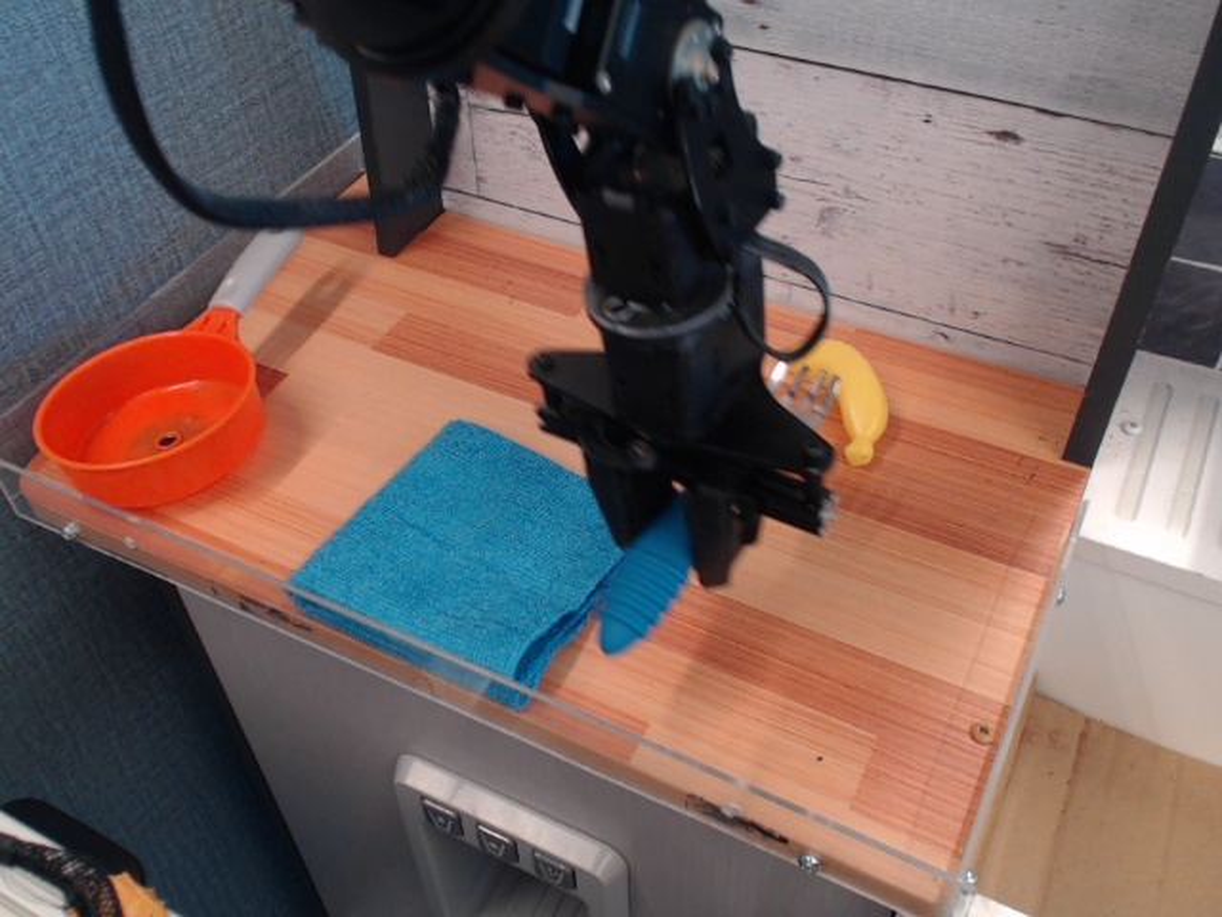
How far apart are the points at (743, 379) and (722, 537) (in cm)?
4.8
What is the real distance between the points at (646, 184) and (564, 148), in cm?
2.3
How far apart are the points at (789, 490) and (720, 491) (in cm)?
2.0
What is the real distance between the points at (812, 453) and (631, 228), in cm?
8.3
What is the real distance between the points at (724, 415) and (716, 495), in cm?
2.4
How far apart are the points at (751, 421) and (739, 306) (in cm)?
3.3
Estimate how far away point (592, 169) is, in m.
0.29
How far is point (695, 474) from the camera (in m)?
0.35
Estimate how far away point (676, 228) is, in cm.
28.3
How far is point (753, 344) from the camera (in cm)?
34.7
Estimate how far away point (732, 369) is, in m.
0.34
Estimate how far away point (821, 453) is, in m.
0.32
